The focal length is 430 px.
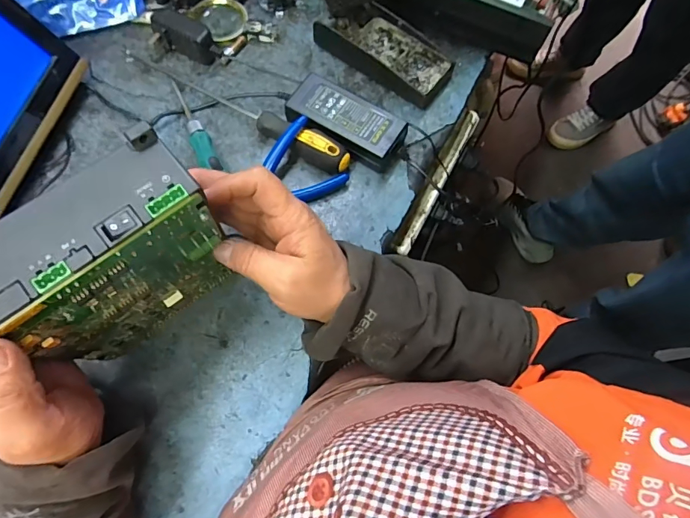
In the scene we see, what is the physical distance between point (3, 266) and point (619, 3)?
1.592m

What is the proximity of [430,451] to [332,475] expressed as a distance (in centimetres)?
5.5

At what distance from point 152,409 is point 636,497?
364 millimetres

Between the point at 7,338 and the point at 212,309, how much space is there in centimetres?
20.6

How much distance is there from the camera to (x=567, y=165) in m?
1.481

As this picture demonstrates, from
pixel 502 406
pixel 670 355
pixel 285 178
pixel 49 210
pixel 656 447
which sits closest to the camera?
pixel 656 447

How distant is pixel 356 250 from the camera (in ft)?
1.149

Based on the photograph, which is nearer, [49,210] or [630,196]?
[49,210]

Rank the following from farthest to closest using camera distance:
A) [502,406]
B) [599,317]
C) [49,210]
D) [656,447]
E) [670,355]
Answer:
[599,317] > [670,355] > [502,406] > [49,210] > [656,447]

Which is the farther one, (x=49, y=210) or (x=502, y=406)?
(x=502, y=406)

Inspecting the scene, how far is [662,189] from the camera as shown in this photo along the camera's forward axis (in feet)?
2.459

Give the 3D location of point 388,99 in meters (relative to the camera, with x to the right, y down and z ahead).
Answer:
(0.052, -0.189, 0.515)

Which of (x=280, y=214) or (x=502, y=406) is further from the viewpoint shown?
(x=280, y=214)

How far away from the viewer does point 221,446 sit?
382mm

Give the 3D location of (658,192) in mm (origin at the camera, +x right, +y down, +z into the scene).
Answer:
(553, -118, 759)

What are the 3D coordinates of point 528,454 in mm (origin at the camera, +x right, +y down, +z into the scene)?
(94, 100, 220)

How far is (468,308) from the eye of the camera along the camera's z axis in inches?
14.32

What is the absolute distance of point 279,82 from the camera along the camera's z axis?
517 mm

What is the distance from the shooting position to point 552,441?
0.224 m

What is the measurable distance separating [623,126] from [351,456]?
1.766 m

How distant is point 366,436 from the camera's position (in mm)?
251

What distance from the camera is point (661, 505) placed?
180 millimetres

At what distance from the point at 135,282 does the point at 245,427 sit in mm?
175
